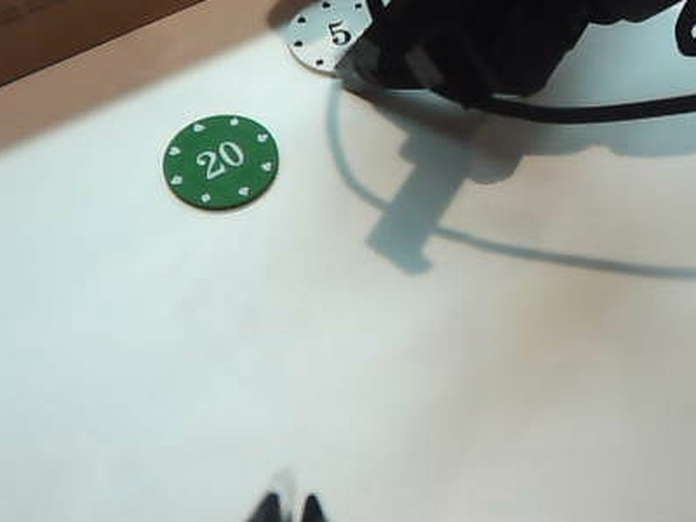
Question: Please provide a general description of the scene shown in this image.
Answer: The image shows a pale, smooth surface on which two round, numbered chips rest, one green and one white. A black mechanical device with a cable extends in from the upper right and casts a distinct shadow on the surface. A brown area is visible in the upper left corner, and two dark tips appear at the bottom edge.

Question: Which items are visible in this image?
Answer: Visible are a green chip, a white chip, a black mechanical device with a cable, a pale surface, a brown area in a corner and two dark tips at the bottom edge.

Question: what is distance of the surface at (x=524, y=406) to the camera
Answer: 22.0 cm

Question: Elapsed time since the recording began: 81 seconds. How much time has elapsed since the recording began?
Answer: 81 seconds.

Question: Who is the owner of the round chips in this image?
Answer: The image does not indicate this.

Question: What's the range from the camera to the white chip located at (x=327, y=32)?
Answer: 29.1 cm

Question: The surface at (x=213, y=451) vs the surface at (x=308, y=152): is the first one farther from the camera? Return a boolean.
Answer: false

Question: Estimate the camera's range to the green chip located at (x=220, y=166).
Answer: 26.0 cm

